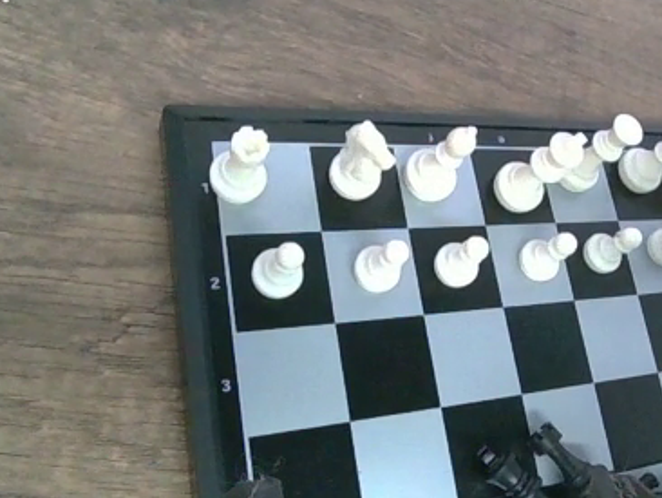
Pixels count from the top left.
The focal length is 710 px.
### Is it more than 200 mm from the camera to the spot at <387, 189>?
Yes

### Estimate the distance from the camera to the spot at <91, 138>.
248 mm

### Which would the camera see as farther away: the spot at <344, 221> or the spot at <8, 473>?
The spot at <344, 221>

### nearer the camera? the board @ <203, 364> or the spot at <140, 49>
The board @ <203, 364>

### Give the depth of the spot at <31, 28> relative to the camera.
255 mm

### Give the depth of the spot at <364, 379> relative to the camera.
227 mm

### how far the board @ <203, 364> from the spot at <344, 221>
66 mm

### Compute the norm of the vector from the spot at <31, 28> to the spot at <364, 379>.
162 mm

